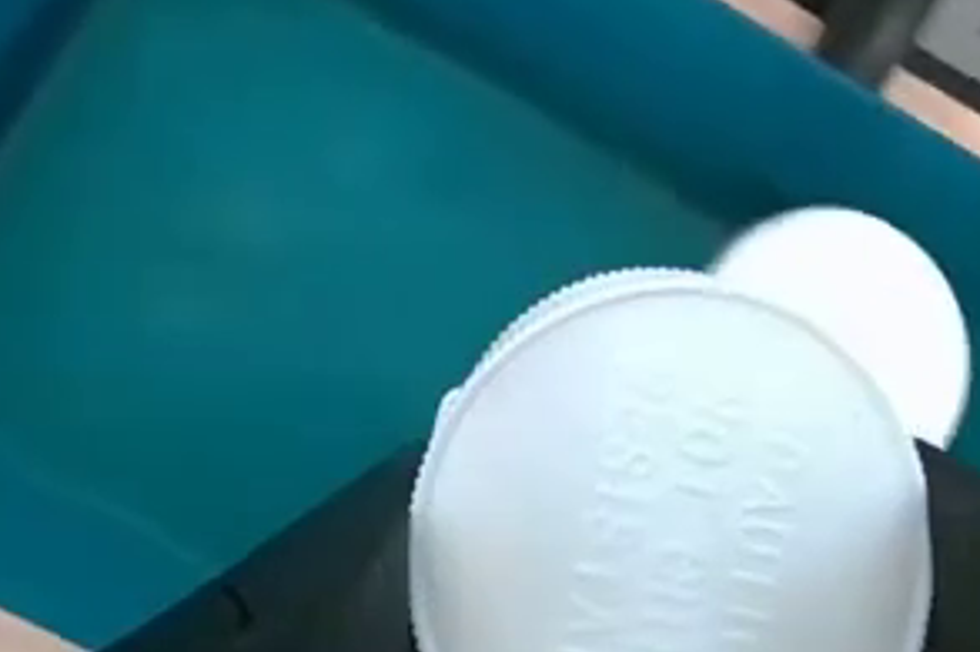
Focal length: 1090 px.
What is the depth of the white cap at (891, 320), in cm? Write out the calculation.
Real size ~ 3.8 cm
Edge pixels: (769, 222), (967, 382)
Size in pixels = sqrt((967 - 769)**2 + (382 - 222)**2) = 255 px
Distance from the camera = focal length * real size / size in pixels = 1090 * 3.8 / 255 = 16.2 cm
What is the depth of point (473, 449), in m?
0.090
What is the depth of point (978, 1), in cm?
123.4
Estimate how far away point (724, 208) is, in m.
0.228
